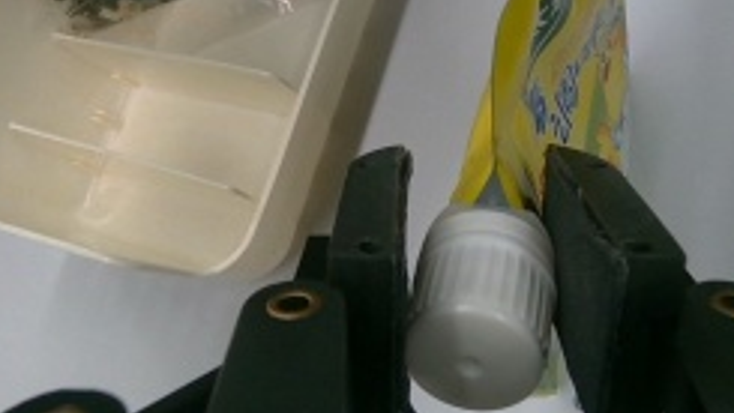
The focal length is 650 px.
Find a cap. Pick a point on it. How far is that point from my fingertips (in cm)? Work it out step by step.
Where the fingertips would meet: pixel (467, 202), depth ≈ 11.2 cm
Cap: pixel (480, 306), depth ≈ 8.1 cm
Forward = object depth - fingertip depth = 8.1 - 11.2 = -3.1 cm
Right of the fingertips ≈ -0.1 cm
Down from the fingertips ≈ 1.1 cm
Total distance = √(forward² + right² + down²) = √((-3.1)² + (-0.1)² + 1.1²) = 3.3 cm
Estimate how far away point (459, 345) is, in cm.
8.3
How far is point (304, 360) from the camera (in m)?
0.064
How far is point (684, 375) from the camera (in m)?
0.066
